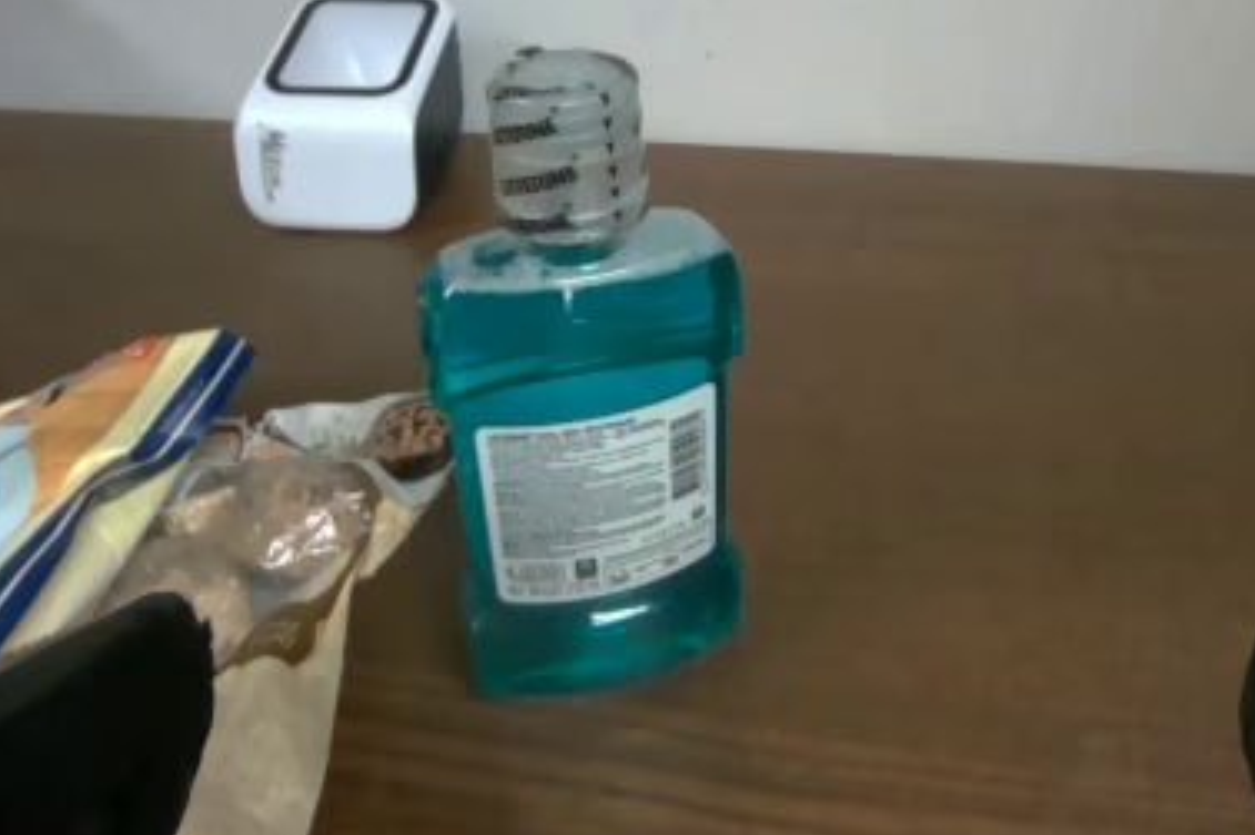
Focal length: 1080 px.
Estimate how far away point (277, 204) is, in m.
0.53
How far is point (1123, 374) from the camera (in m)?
0.43
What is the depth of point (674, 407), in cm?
25.3
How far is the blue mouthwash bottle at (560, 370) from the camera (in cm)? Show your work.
Physical size: about 6.9 cm
Edge pixels: (429, 380), (732, 359)
Size in the image = sqrt((732 - 429)^2 + (380 - 359)^2) = 304 px
Depth = focal length * physical size / size in the image = 1080 * 6.9 / 304 = 24.5 cm
